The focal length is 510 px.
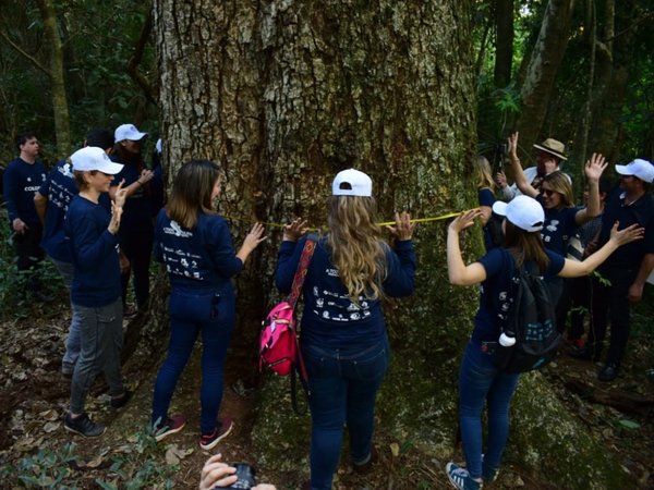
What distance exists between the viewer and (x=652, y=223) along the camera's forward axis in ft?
16.7

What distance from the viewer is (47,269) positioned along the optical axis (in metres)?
6.84

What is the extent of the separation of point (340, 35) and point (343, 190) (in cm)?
133

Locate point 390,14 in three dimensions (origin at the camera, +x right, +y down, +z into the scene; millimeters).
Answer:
(450, -1628, 3627)

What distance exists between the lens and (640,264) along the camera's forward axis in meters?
5.28

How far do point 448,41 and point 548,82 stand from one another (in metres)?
3.82

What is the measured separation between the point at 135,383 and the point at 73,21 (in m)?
10.3

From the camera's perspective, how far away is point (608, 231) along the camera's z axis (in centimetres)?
542

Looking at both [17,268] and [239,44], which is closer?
[239,44]

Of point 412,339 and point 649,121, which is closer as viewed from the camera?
point 412,339

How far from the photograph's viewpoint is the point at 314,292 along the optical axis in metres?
3.07

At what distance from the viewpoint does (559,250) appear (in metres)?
4.88

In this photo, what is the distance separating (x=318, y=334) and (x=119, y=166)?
2119 mm

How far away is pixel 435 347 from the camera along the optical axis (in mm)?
4109

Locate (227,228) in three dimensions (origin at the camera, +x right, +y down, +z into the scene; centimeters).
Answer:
(-68, -11, 349)

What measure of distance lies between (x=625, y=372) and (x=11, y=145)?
1263 centimetres

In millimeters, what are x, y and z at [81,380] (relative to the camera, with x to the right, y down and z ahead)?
(-1924, 1062, 4020)

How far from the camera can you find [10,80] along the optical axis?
12.5m

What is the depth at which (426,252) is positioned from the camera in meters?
4.01

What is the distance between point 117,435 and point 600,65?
30.0ft

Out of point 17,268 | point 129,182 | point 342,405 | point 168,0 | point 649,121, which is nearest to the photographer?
point 342,405

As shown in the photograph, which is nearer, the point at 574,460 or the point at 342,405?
the point at 342,405

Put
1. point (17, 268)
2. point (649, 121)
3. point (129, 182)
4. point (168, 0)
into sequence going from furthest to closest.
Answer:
point (649, 121) → point (17, 268) → point (129, 182) → point (168, 0)
